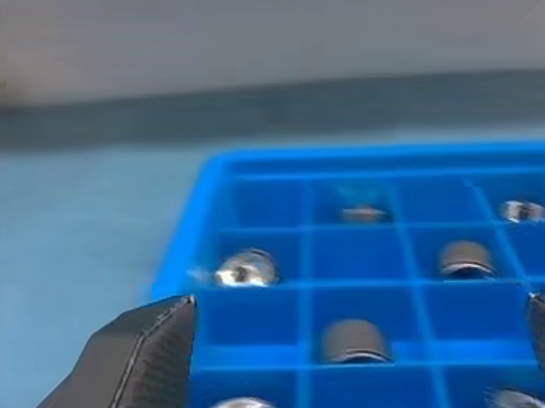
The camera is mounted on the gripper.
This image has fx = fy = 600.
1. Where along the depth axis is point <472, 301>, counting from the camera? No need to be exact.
approx. 0.27m
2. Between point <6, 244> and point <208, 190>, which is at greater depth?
point <6, 244>
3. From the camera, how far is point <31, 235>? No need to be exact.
approx. 0.43m
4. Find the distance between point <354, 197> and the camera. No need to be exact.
approx. 0.37m
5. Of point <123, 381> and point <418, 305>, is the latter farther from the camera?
yes
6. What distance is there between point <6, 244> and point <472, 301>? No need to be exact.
approx. 0.32m
